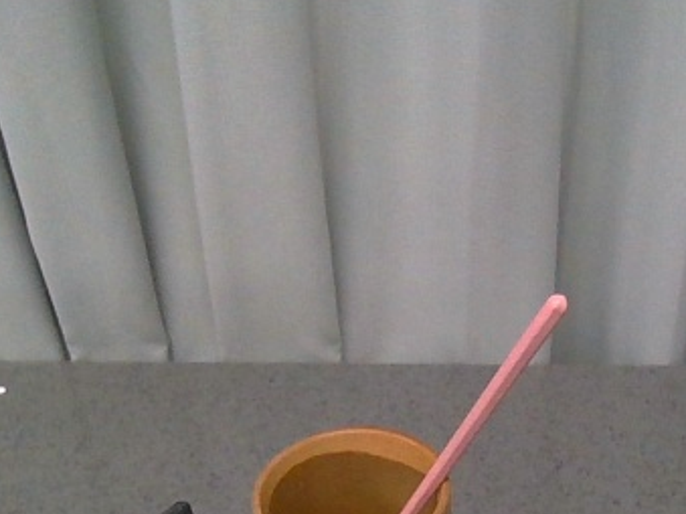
Q1. the depth at the point at (484,357) in cm? Roughly is fine. Tell me briefly.
A1. The camera is 63 cm from the point at (484,357).

Q2. Check: the point at (379,419) nearer than 40 cm to camera? (Y/N)
A2. N.

Q3. Given 90 cm, is the point at (602,498) nearer the camera than that? (Y/N)
A3. Y.

Q4. Quick one: how much further out is the point at (454,371) than the point at (324,482) in cm? Roughly is fine. Tell me briefly.
A4. Around 27 cm deeper.

Q5. How far off is the point at (276,37) from whoever took this picture in cm? Roughly is fine. Tell me briefly.
A5. Estimated at 54 cm.

Q6. Next, the distance between the point at (602,498) and the point at (454,371). Answer in cm. Roughly is fine. Tell me briefly.
A6. Just about 17 cm.

Q7. How much distance separates the camera from the point at (292,476) in cm? Roughly is fine. Tell me briefly.
A7. That's 34 cm.

